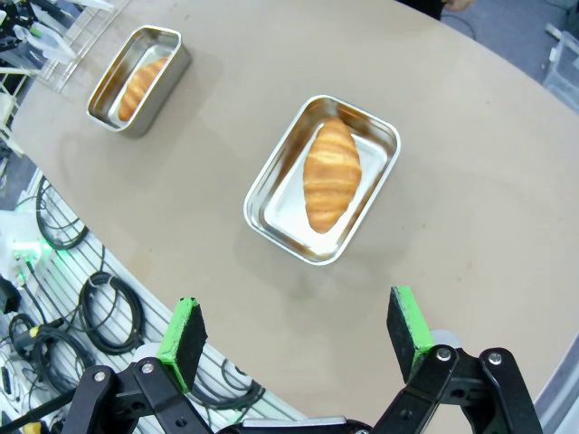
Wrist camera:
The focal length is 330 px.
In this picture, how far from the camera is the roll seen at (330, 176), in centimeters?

37.3 cm

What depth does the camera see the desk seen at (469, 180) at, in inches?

15.2 in

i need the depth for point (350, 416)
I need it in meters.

0.384 m

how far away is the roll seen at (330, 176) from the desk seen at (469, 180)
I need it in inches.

7.5 in

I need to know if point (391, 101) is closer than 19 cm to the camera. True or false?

False

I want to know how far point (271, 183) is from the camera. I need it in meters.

0.411 m

